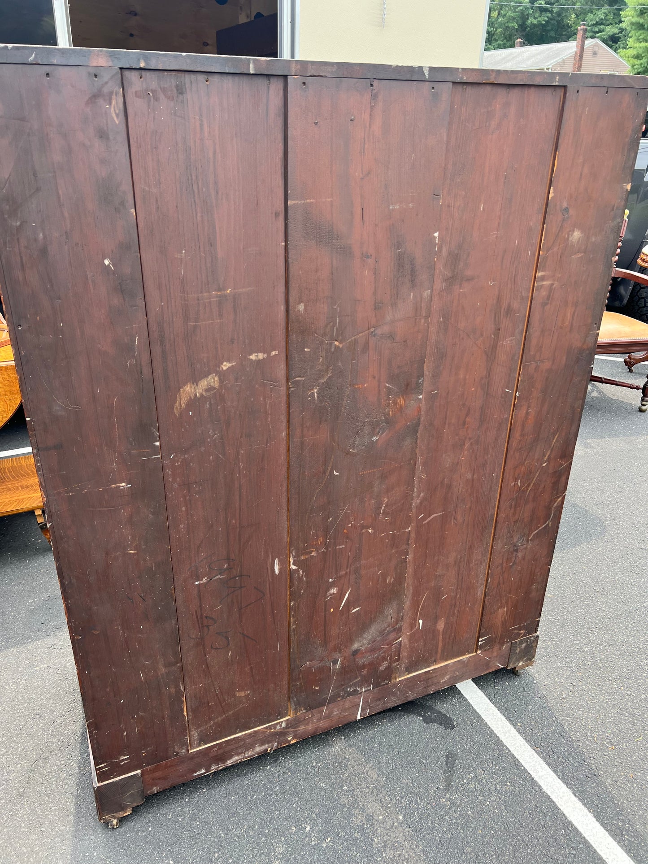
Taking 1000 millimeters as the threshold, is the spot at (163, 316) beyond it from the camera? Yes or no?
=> Yes.
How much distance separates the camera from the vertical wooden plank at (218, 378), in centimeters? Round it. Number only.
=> 149
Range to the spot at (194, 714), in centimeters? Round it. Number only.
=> 179
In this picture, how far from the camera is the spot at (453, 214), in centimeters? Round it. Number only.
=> 154
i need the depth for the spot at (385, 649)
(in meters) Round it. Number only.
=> 1.98
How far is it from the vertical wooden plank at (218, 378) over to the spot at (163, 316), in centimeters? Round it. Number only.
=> 17
